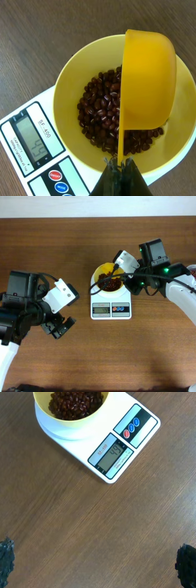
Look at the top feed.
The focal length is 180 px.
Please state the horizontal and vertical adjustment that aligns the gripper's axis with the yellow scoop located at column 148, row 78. Roughly 1.5 centimeters right and 3.7 centimeters up.
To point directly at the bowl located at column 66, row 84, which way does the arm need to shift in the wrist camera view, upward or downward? It's up.
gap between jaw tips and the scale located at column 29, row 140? I'd put it at 15.3 centimeters.
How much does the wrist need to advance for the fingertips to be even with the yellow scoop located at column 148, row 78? 3.5 centimeters.
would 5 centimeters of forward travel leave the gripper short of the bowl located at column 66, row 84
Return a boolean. True
